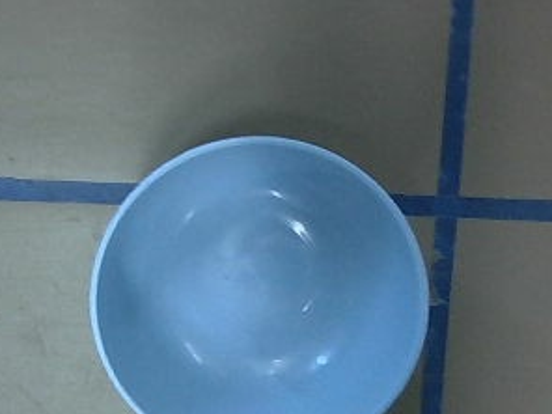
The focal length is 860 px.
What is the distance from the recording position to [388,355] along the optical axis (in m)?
0.360

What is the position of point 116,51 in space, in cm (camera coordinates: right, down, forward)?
(-7.0, -6.8, 37.9)

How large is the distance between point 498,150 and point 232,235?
12.5 cm

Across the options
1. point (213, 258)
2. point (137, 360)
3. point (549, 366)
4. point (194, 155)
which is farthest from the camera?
point (549, 366)

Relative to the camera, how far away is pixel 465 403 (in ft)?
1.348

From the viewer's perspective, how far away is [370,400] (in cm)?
35.6

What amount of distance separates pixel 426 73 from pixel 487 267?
0.093 meters

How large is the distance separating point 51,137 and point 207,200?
0.254 feet

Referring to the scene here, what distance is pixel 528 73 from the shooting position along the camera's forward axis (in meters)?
0.388

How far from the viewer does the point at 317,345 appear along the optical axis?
1.270ft

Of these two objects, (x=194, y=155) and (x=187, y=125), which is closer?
(x=194, y=155)

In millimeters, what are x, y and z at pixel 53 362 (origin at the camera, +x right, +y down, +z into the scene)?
(-105, 73, 400)

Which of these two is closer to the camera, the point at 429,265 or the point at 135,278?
the point at 135,278

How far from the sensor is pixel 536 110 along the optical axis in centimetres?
39.1

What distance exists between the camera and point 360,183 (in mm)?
338

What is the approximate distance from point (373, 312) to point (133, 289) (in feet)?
0.339

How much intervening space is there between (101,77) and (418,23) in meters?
0.140

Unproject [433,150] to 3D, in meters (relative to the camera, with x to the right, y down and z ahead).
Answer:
(0.070, -0.025, 0.392)

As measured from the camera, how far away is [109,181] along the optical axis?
38.9 cm

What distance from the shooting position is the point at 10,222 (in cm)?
38.8

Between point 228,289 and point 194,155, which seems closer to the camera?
point 194,155

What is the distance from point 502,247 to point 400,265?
0.230 ft

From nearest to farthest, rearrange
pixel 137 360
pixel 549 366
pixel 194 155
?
1. pixel 194 155
2. pixel 137 360
3. pixel 549 366
